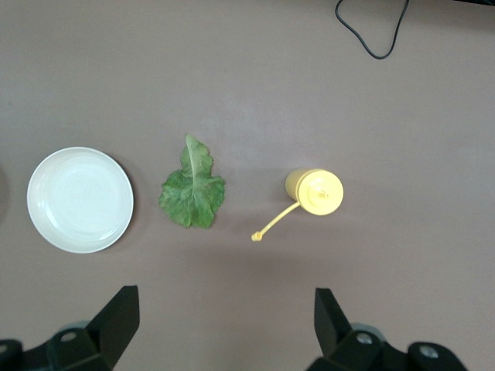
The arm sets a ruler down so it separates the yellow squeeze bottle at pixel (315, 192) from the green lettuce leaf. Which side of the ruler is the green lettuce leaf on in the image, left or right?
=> left
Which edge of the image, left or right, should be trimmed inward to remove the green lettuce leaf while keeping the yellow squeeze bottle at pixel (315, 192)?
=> left
